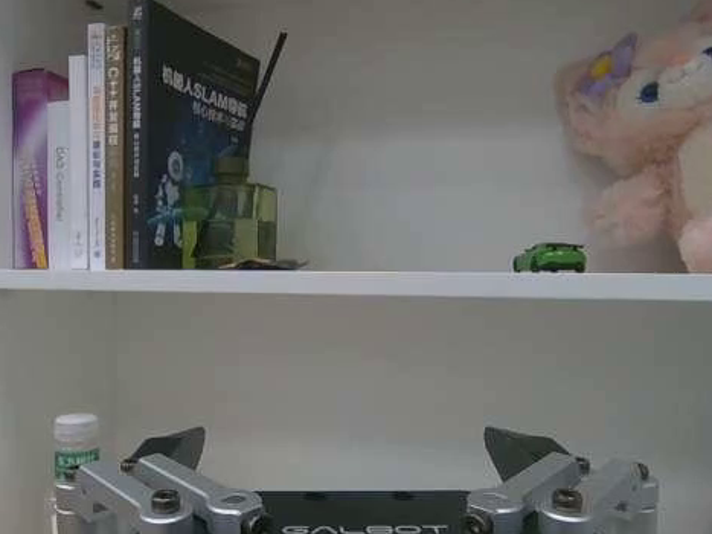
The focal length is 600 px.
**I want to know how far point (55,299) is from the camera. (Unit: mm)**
Maybe 653mm.

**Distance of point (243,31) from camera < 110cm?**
Yep

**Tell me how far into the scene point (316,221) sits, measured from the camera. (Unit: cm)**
Somewhere near 71.3cm.

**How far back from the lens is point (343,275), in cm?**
Roughly 46.3cm.

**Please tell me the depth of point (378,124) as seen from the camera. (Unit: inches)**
About 27.6in from the camera.

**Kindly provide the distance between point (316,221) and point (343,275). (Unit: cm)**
Best guess: 26.0cm.

